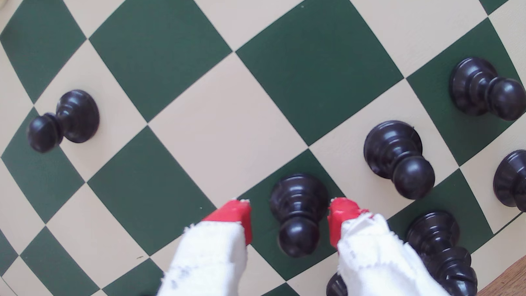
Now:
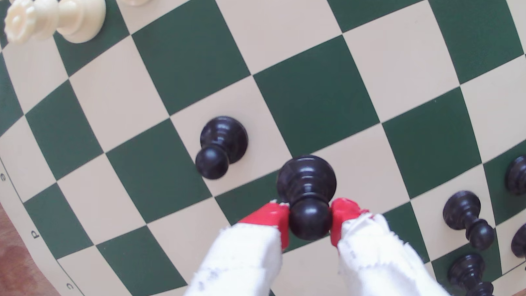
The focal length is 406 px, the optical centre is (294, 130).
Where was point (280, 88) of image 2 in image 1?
[115, 43]
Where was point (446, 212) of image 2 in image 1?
[369, 156]
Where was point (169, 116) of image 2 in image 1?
[33, 104]
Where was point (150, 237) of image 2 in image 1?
[51, 236]
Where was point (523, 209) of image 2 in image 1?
[497, 135]
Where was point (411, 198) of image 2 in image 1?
[309, 144]
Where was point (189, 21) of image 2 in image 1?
[34, 5]
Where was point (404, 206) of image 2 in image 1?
[302, 156]
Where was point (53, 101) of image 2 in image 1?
out of view
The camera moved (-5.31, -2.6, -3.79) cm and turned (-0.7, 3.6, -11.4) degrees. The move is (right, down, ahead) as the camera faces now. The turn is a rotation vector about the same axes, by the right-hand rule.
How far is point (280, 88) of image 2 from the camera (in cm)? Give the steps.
In image 1: (115, 43)
Lens distortion: too large to triangulate
Depth by eye ≈ 15.0 cm
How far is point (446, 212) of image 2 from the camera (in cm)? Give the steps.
In image 1: (369, 156)
Lens distortion: too large to triangulate
Depth by eye ≈ 16.2 cm
